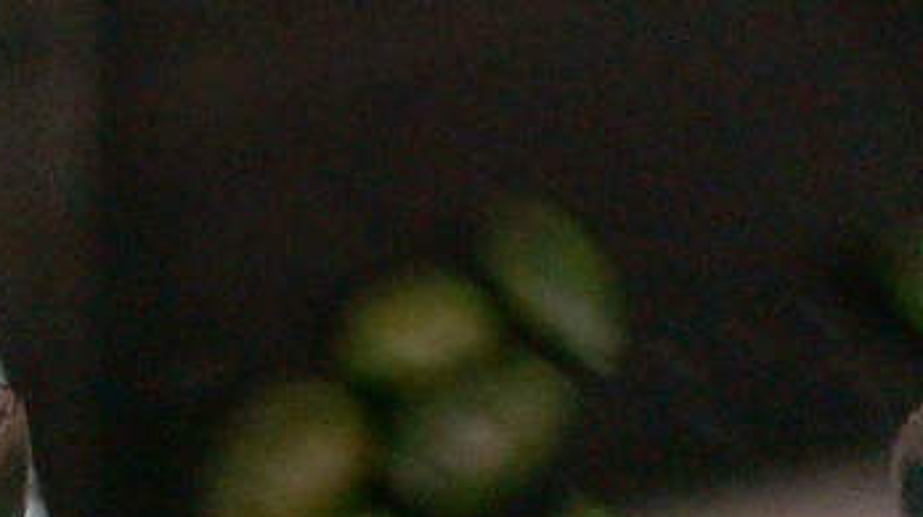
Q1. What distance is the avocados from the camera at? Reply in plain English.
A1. Along the camera's viewing axis, the avocados is 478 mm out.

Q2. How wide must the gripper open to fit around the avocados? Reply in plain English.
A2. The breadth of the avocados is about 61 mm.

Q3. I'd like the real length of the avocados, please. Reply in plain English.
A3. Lengthwise, the avocados comes in at around 99 mm.

